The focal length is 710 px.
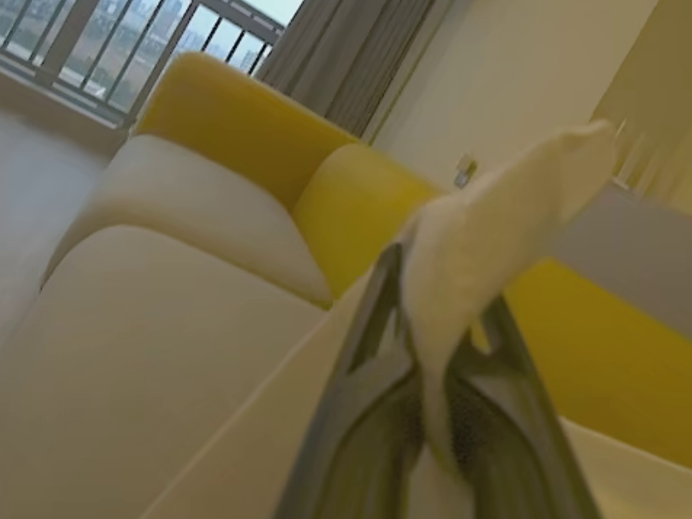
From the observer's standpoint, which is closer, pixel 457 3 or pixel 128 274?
pixel 128 274

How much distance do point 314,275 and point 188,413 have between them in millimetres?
967

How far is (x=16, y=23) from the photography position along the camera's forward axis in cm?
335.6

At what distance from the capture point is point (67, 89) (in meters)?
3.443

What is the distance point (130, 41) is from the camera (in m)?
3.438

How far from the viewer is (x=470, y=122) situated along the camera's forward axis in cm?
244.3

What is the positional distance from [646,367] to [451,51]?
2357 mm

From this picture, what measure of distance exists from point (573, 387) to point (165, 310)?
55.0cm

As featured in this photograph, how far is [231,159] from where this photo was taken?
2.572 m

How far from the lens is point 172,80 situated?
102.83 inches

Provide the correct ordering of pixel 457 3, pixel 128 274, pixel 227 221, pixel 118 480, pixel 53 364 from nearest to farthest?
pixel 118 480 < pixel 53 364 < pixel 128 274 < pixel 227 221 < pixel 457 3

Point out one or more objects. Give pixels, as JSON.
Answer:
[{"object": "garment", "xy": [515, 214]}]

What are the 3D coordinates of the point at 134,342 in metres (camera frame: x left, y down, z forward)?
(0.242, 0.094, 0.863)

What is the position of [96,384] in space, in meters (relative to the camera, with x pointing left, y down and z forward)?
(0.245, 0.123, 0.748)

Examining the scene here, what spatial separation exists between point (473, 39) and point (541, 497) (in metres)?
2.924

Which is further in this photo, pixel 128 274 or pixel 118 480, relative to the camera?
pixel 128 274

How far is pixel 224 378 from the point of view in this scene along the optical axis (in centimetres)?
88.0

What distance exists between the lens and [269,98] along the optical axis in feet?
8.726
